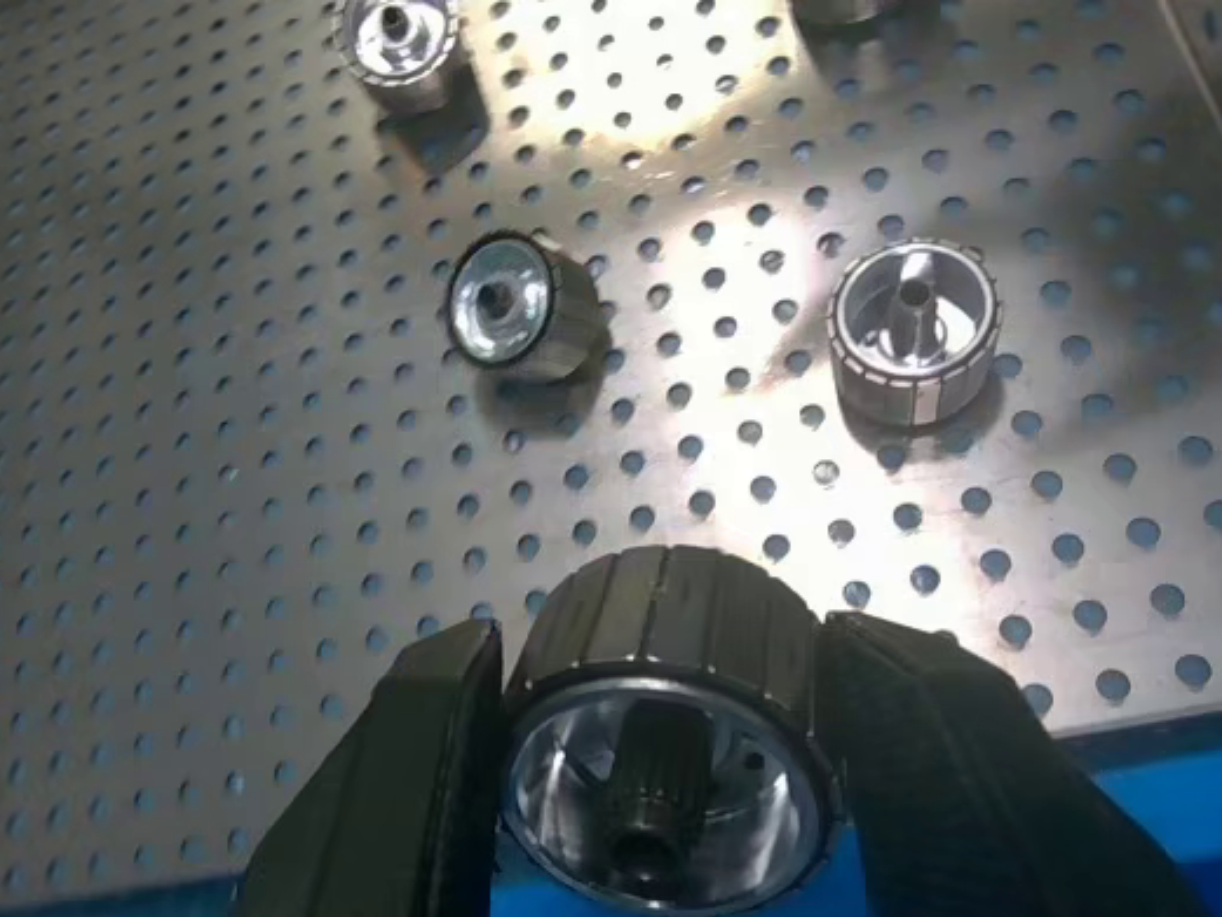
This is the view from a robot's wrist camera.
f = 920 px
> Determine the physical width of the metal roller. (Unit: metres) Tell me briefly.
Looks like 0.030 metres.
